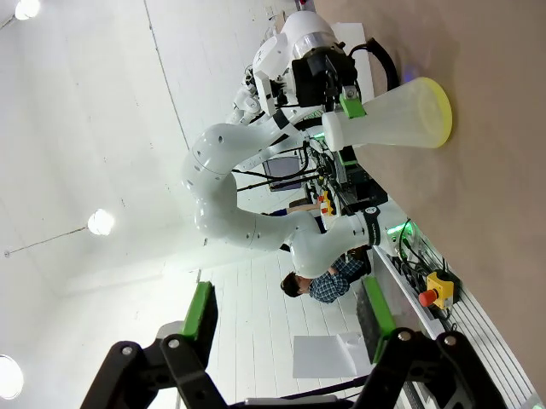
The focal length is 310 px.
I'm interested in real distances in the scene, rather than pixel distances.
Point (x=200, y=273) and point (x=278, y=290) are 3.5 ft apart.
The flask at (x=401, y=115) sits 1.3 ft from the camera.
The depth of point (x=220, y=159) is 1.9 ft.
Point (x=278, y=290) appears at a camera distance of 10.9 ft.
The z-distance from the camera to point (x=200, y=273) is 12.3 ft.
